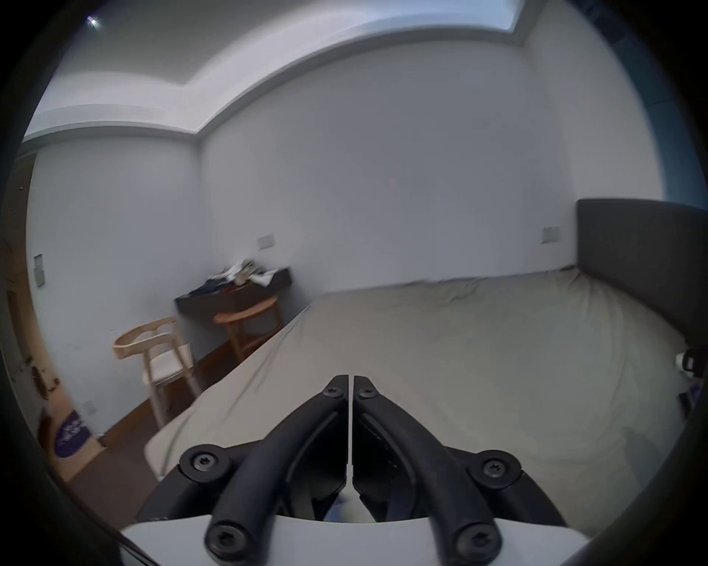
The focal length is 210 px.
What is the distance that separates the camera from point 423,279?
4.660ft

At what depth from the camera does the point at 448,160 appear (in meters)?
1.126

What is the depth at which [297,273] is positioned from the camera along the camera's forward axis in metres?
1.703

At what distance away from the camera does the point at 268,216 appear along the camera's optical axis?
1.631m

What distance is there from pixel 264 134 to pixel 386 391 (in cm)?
202.5

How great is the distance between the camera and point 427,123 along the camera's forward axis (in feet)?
3.540

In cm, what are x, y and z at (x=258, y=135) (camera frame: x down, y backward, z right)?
(-131.0, -142.9, -84.5)

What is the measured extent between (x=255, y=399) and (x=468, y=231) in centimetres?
146.0

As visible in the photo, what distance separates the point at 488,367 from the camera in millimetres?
526

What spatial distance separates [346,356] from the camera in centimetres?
76.9

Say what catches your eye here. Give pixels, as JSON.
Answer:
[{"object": "round stool", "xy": [249, 321]}, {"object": "dark headboard", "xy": [644, 261]}, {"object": "wooden chair", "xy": [156, 351]}]

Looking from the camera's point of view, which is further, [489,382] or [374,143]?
[374,143]

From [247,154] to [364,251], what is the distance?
1.409 metres

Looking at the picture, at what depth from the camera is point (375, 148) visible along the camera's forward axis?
4.066ft

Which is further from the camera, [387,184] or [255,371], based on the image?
[387,184]

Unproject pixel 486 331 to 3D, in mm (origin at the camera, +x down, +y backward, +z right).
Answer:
(188, -706, 515)

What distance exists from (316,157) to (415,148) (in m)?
0.711

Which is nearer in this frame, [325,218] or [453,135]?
[453,135]
